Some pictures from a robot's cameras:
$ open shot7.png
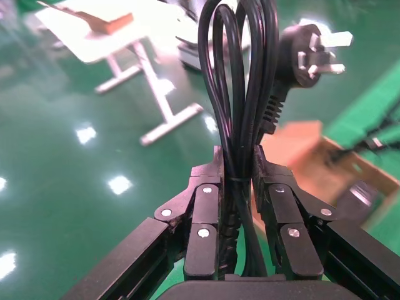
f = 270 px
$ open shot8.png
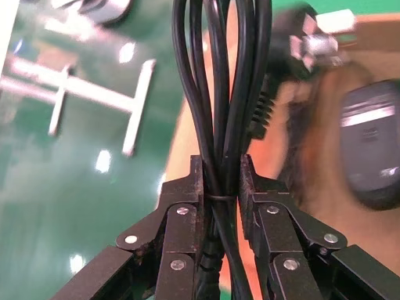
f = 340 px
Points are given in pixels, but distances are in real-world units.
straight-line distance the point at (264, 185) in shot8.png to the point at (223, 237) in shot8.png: 31 millimeters
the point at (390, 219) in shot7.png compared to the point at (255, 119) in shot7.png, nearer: the point at (255, 119) in shot7.png
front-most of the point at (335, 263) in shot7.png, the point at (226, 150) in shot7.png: the point at (335, 263) in shot7.png
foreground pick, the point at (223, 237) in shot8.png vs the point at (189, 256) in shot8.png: the point at (189, 256) in shot8.png
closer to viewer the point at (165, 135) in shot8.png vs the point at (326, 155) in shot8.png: the point at (326, 155) in shot8.png
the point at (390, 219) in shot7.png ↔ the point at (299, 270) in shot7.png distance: 496 millimeters
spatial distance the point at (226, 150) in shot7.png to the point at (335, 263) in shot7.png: 76 millimeters
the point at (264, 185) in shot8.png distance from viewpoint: 138 millimeters
